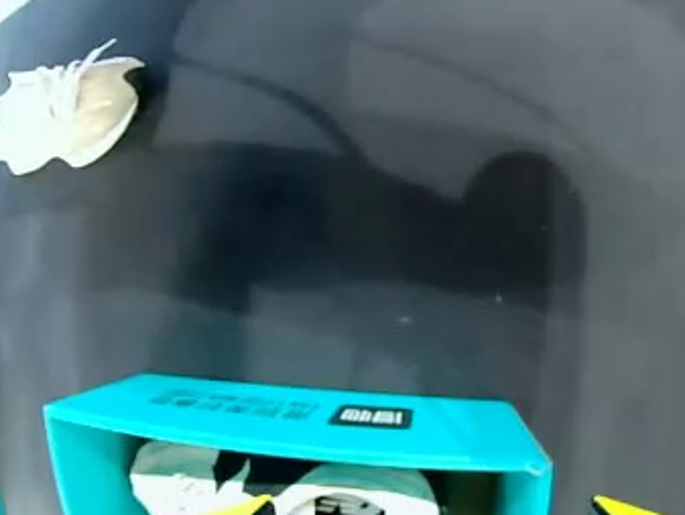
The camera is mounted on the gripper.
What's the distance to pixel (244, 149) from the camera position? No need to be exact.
16 inches.
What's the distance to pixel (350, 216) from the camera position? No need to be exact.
15 inches.
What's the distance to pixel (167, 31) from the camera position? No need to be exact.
18 inches.
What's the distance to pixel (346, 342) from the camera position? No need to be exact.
14 inches.
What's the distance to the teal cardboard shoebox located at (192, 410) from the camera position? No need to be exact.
11 inches.
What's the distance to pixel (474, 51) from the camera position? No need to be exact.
14 inches.
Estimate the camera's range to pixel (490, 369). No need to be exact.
13 inches.
